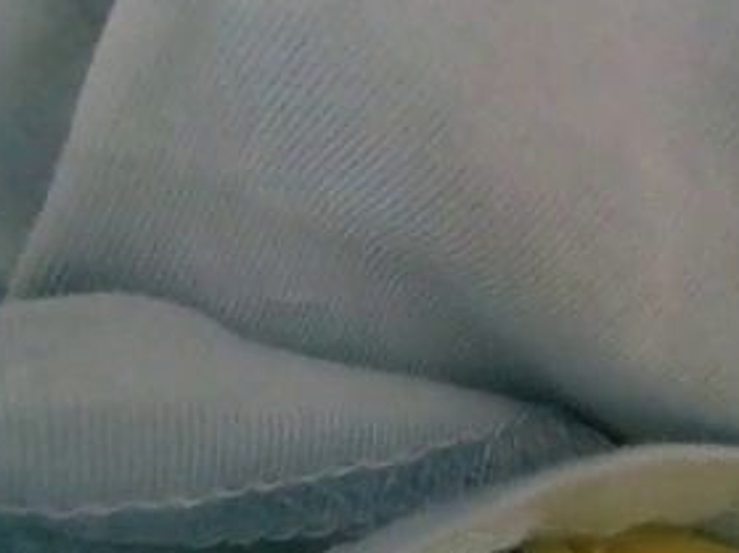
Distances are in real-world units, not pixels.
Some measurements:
1. Find the distance between point (268, 498) and point (591, 414).
1.0 in
2. What's the as-the-crow-flies distance from point (591, 519) to point (626, 310)?
0.6 in
3. Depth of point (676, 287) from the viewer?
3.1 in
4. Calculate the distance from point (165, 440) to point (268, 398).
0.3 in
5. What's the camera's distance to point (626, 310)?
3.1 in
6. What is the depth value of point (591, 519)?
3.1 in
